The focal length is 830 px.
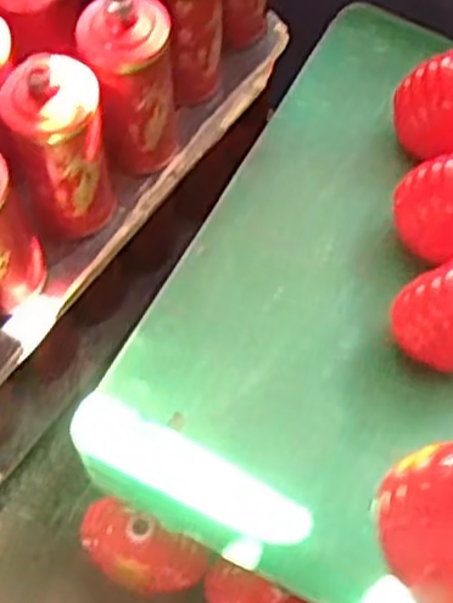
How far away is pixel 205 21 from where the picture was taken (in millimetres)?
819

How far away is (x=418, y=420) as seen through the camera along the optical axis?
2.763 ft

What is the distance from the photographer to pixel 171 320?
0.867m

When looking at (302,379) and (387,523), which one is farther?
(302,379)

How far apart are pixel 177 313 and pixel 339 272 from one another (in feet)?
0.623

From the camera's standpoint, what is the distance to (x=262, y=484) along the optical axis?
81.7cm

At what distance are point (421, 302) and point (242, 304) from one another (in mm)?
188

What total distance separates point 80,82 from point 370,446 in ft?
1.451

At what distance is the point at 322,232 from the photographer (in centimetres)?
95.0

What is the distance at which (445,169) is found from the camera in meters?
0.841

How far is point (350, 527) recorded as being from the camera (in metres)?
0.797

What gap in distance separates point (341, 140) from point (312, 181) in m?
0.075

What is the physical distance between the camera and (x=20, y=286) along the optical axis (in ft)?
2.639

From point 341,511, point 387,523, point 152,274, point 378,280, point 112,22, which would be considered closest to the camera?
point 387,523

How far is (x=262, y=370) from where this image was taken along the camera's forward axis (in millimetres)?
862

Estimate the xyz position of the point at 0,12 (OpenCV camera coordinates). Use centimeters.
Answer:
(-20.2, -25.8, 74.0)

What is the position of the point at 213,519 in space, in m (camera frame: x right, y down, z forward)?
(-0.012, 0.205, 0.781)

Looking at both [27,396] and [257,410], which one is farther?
[27,396]

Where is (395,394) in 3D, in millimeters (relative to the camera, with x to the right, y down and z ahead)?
(172, 95, 857)

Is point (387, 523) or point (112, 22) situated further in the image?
point (112, 22)

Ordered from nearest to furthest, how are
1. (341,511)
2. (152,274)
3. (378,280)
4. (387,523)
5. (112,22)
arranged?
(387,523) → (112,22) → (341,511) → (378,280) → (152,274)

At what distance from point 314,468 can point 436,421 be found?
0.132m

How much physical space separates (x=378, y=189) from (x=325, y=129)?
97 mm
